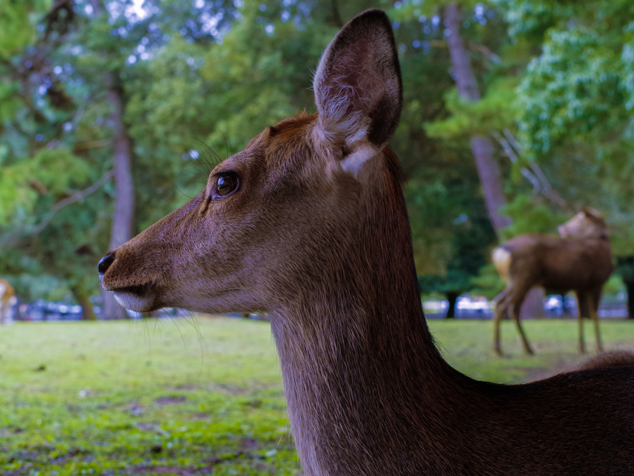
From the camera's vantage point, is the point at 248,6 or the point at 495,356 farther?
the point at 248,6

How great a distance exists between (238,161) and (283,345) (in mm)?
367

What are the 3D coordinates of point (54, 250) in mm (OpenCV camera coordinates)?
(-5824, 273, 13462)

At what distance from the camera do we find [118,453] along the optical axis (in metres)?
2.41

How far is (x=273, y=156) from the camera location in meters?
1.18

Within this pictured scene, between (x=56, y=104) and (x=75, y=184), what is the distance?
1.82m

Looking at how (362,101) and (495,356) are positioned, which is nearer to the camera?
(362,101)

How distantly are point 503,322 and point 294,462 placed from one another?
715cm

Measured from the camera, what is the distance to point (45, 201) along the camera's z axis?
12470 millimetres

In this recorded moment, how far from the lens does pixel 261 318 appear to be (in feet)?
35.8

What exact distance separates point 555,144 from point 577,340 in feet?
6.64

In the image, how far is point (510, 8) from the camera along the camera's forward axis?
6.70 meters

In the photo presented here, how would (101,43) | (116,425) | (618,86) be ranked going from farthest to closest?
(101,43), (618,86), (116,425)

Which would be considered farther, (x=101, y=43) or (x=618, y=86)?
(x=101, y=43)

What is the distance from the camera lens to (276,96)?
8.55m

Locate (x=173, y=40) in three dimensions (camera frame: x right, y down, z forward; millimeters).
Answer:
(-2389, -3288, 10114)

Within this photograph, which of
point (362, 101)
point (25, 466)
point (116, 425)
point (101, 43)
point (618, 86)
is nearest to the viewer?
point (362, 101)

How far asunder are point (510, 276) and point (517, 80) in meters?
4.26

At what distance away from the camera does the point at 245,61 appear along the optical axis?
29.8 feet

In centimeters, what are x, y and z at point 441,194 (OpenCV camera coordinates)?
(237, -82, 1156)

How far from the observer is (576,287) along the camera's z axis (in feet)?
17.6

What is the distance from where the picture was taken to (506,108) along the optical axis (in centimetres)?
768

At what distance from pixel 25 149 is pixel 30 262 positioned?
2620 mm
